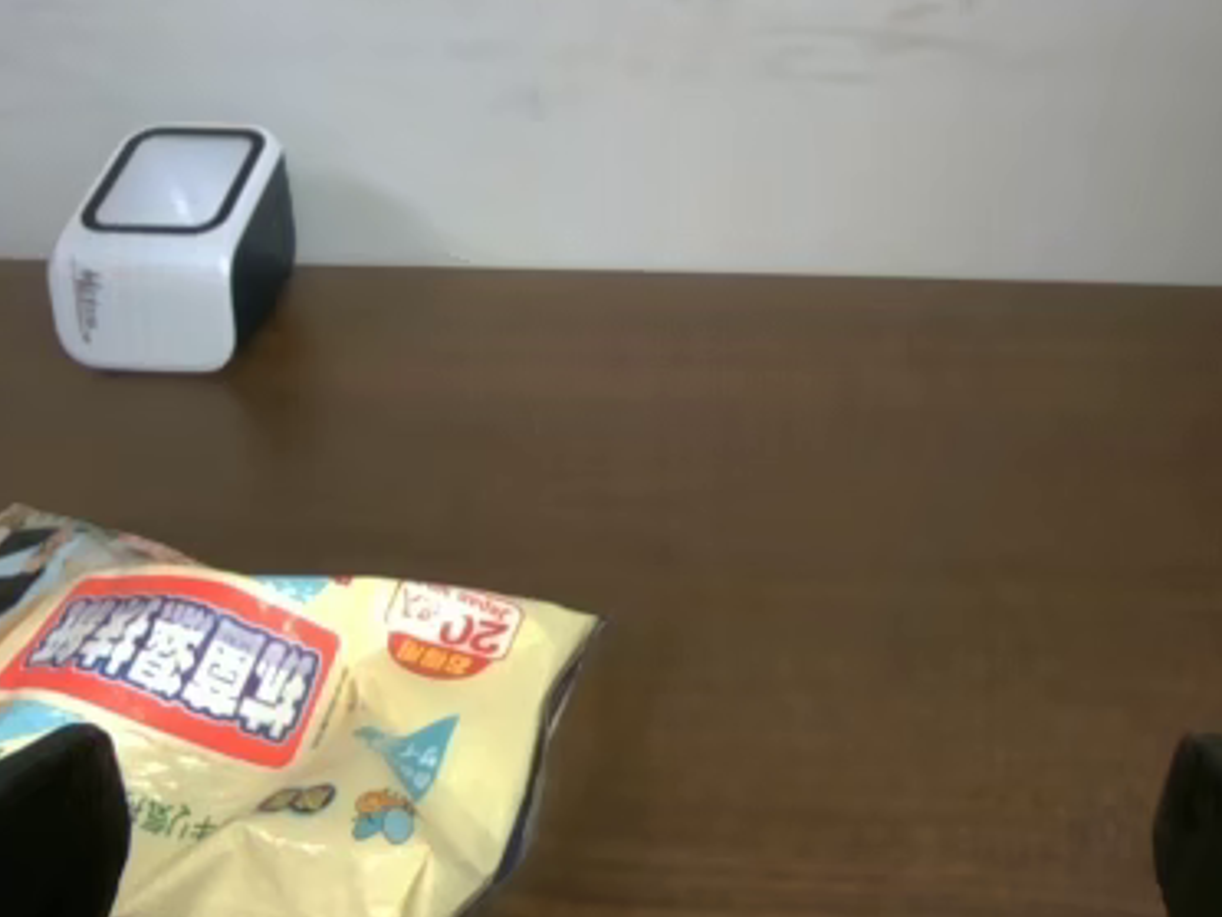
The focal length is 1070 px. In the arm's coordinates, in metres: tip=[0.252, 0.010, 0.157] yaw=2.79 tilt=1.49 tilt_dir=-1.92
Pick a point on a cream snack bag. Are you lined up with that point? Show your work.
Cream snack bag: at (320, 708)
Where the gripper would land if lowered straight down: below the picture
Error right in the picture ≈ -0.087 m
Error up in the picture ≈ 0.143 m
Picture right, in the arm's axes = (cos(yaw), sin(yaw)) = (cos(2.79), sin(2.79)) = (-0.939, 0.344)
Picture up, in the arm's axes = (-sin(yaw), cos(yaw)) = (-0.344, -0.939)
Move = error right * picture right + error up * picture up = -0.087 * (-0.939, 0.344) + 0.143 * (-0.344, -0.939) = (0.033, -0.164) m
Target = tip + move = (0.252, 0.010) + (0.033, -0.164) = (0.285, -0.154) m
Distance to move = sqrt(0.033^2 + (-0.164)^2) = 0.167 m
Lined up (within 0.02 m)? 0.167 >= 0.02, so no
